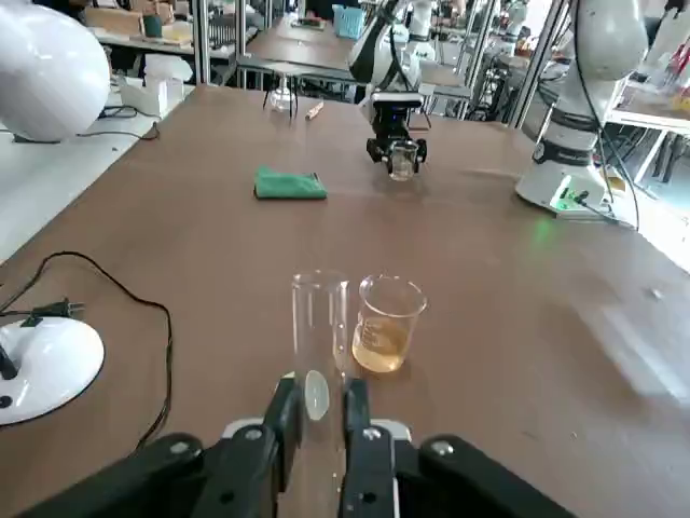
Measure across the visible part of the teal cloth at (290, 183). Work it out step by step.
Real size ~ 14.1 cm
Opposite edges: (254, 182), (321, 184)
Apparent size = sqrt((321 - 254)**2 + (184 - 182)**2) = 67 px
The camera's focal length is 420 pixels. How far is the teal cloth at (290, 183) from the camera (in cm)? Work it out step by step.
Depth = focal length * real size / apparent size = 420 * 14.1 / 67 = 88.4 cm
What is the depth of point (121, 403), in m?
0.429
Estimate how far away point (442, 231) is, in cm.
83.0
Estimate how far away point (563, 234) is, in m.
0.895
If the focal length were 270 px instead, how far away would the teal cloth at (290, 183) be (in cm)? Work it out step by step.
Depth = focal length * real size / apparent size = 270 * 14.1 / 67 = 56.8 cm
